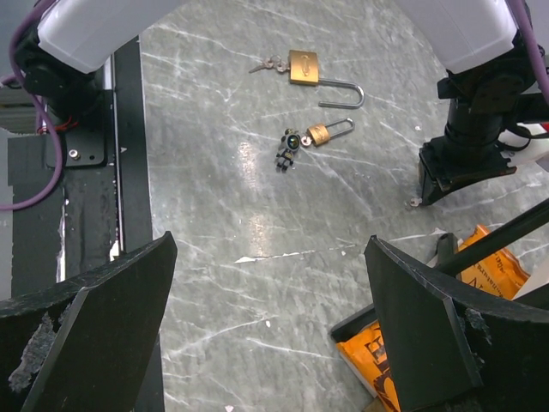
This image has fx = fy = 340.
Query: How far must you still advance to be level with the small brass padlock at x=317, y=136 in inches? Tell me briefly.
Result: The axial distance from the jaws to the small brass padlock at x=317, y=136 is 12.8 inches.
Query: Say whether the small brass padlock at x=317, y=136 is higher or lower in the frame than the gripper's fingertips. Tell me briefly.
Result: In the frame, the small brass padlock at x=317, y=136 appears higher than the gripper's fingertips.
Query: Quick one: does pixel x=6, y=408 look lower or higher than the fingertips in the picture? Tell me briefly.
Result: Pixel x=6, y=408 is lower in the picture.
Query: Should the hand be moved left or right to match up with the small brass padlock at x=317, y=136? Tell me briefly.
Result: To reach the small brass padlock at x=317, y=136, the hand has to go right.
